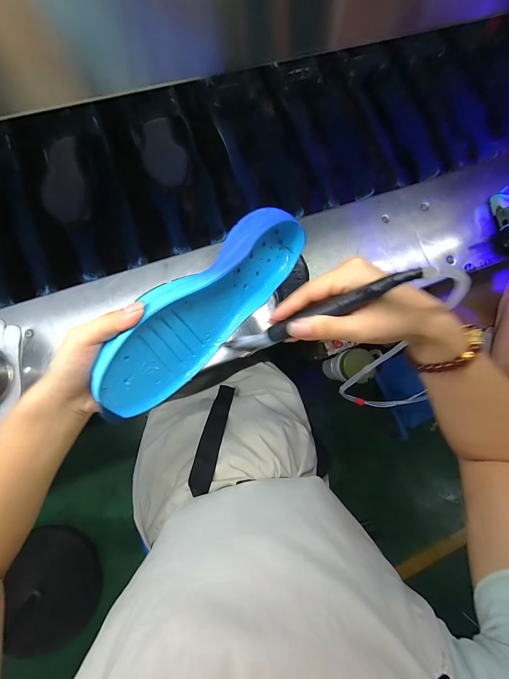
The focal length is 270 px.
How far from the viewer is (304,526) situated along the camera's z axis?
213 millimetres

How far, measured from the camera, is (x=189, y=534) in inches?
8.86

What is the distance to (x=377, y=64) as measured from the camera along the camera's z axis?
0.734m

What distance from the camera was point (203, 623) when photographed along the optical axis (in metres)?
0.146

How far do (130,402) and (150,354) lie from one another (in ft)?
0.154

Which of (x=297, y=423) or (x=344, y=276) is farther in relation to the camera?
(x=297, y=423)

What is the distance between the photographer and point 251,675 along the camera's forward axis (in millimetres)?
127

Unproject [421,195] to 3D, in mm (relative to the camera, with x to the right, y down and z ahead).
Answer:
(398, -343, 638)

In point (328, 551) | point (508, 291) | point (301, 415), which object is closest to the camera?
point (328, 551)

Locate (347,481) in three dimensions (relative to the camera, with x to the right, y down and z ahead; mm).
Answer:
(417, 633, 1198)

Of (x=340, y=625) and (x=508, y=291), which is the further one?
(x=508, y=291)

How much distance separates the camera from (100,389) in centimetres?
21.5

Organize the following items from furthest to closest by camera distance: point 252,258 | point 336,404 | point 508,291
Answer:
point 336,404 → point 508,291 → point 252,258

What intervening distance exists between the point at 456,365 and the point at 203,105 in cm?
82.2

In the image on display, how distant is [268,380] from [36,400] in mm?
409

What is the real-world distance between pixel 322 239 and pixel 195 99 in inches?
19.65

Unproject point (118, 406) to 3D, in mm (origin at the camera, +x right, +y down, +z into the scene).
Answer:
(-119, 58, 234)

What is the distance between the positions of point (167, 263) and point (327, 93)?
0.652 metres

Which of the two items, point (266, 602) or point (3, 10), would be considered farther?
point (3, 10)

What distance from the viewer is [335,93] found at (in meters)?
0.720

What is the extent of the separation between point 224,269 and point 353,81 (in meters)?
0.843

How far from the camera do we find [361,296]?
0.617 feet

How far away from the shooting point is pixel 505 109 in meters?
0.831
